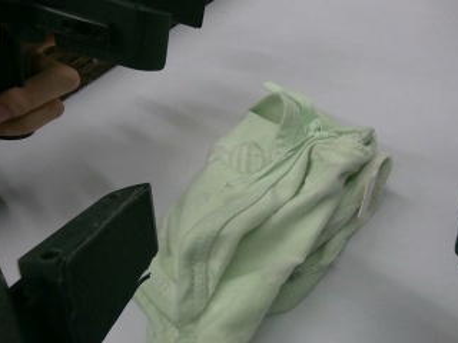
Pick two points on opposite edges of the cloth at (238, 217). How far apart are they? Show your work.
Physical size ~ 8.1 cm
Opposite edges: (193, 181), (318, 281)
Apparent size = sqrt((318 - 193)**2 + (281 - 181)**2) = 160 px
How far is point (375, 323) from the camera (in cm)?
12.6
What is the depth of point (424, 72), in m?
0.22
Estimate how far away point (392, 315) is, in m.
0.13
